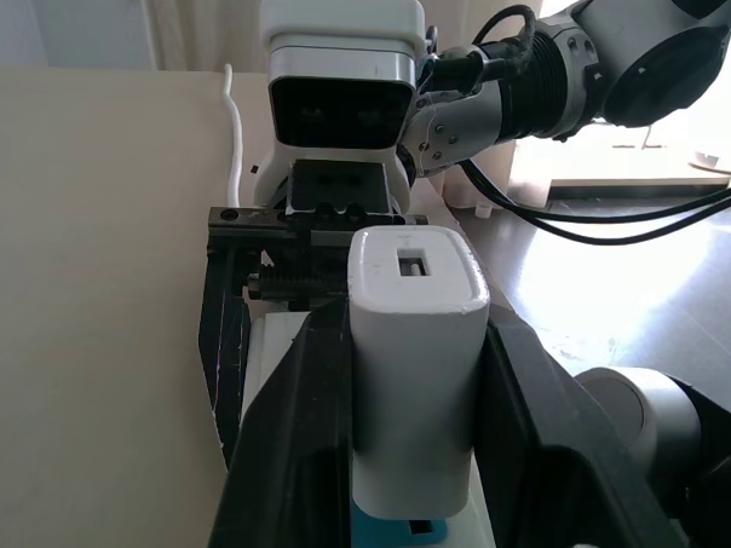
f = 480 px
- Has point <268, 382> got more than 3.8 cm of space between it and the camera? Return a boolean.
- true
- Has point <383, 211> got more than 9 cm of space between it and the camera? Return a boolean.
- true
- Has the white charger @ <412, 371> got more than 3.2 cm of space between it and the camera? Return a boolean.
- true
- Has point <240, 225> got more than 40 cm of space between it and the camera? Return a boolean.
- false
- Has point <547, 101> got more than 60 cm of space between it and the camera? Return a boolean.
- false
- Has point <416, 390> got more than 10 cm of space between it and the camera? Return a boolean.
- false
